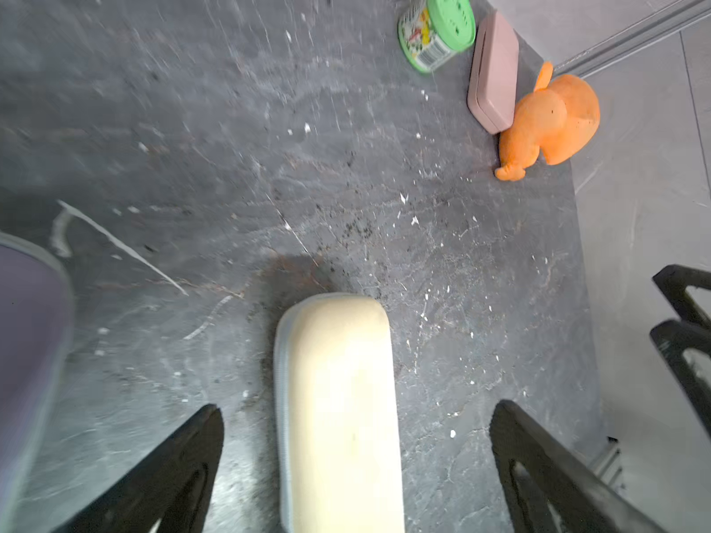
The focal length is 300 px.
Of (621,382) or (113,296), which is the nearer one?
(113,296)

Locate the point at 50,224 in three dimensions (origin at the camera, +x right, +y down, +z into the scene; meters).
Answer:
(-0.148, -0.019, 0.145)

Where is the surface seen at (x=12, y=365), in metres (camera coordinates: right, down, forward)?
(-0.135, 0.036, 0.120)

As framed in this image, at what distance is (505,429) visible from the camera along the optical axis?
0.08m

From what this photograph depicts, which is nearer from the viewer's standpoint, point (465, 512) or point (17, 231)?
point (17, 231)

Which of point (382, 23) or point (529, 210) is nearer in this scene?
point (382, 23)

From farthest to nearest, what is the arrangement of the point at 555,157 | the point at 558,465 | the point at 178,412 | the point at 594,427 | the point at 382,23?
the point at 594,427 → the point at 555,157 → the point at 382,23 → the point at 178,412 → the point at 558,465

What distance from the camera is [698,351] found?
0.16 m

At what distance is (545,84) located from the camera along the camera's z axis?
42.3cm

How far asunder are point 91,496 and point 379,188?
0.26m

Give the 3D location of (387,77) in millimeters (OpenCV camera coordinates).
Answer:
(33, -182, 299)

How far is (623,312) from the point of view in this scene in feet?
1.96

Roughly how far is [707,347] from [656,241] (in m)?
0.57

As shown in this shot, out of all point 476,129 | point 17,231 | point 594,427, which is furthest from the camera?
point 594,427

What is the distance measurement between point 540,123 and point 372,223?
0.31 m

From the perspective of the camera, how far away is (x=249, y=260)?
0.656 feet

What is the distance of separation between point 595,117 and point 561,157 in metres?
0.06

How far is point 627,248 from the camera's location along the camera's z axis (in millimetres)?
591

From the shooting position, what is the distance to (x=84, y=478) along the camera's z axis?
145mm

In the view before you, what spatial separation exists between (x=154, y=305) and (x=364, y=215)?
6.54 inches

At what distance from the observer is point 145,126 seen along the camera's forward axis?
0.17 metres

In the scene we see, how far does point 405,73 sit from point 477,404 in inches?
13.77

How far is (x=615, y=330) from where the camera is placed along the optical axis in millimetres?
605
